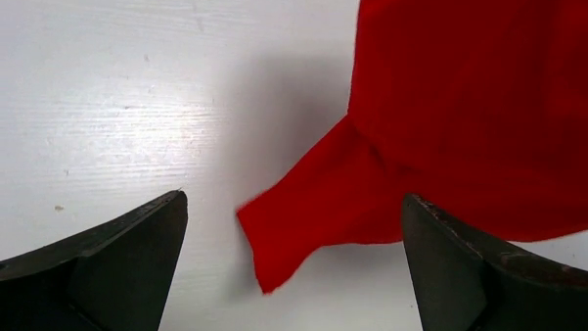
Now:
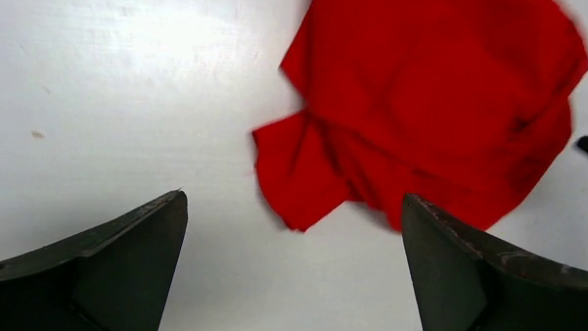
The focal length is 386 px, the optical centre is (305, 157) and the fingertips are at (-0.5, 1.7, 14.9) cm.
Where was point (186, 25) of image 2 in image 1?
[174, 114]
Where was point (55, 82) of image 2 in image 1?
[73, 166]
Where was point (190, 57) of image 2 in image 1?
[178, 136]
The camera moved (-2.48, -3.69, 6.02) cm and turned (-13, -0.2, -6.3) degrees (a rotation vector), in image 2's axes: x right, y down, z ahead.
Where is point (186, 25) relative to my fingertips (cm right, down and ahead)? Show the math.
Match in image 1: (174, 114)
Lens distortion: small
Without the rotation = (174, 114) rotated by (13, 0.2, 6.3) degrees = (179, 6)
Disparity in y = 6 - 25 = -19 px
Pixels from centre = 6 - 157 = -151 px
Depth = (focal length · move down - pixels from centre · move ahead) / disparity = (386 · (-3.69) - (-151) · 6.02) / (-19) = (-1424.34 - (-909.02)) / (-19) = -515.32 / (-19) = 27.1 cm
Right of the camera = (x - centre x) · depth / focal length = (186 - 305) · 27.1 / 386 = -8.4 cm
Down from the camera = (y - centre y) · depth / focal length = (25 - 157) · 27.1 / 386 = -9.3 cm
From the fingertips = (right, down, depth) - fingertips = (-8.4, -9.3, 27.1) - (-0.5, 1.7, 14.9) = (-7.9, -11.0, 12.2) cm
Between the fingers? no
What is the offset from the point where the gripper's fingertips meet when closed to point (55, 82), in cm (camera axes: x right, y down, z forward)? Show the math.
Match in image 1: (73, 166)
Lens distortion: small
Without the rotation = (73, 166) rotated by (13, 0.2, 6.3) degrees = (74, 51)
Disparity in y = 51 - 82 = -31 px
Pixels from centre = 51 - 157 = -106 px
Depth = (focal length · move down - pixels from centre · move ahead) / disparity = (386 · (-3.69) - (-106) · 6.02) / (-31) = (-1424.34 - (-638.12)) / (-31) = -786.22 / (-31) = 25.4 cm
Right of the camera ≈ -16.7 cm
Down from the camera ≈ -5.0 cm
From the fingertips = (right, down, depth) - fingertips = (-16.7, -5.0, 25.4) - (-0.5, 1.7, 14.9) = (-16.2, -6.7, 10.5) cm
Between the fingers? no
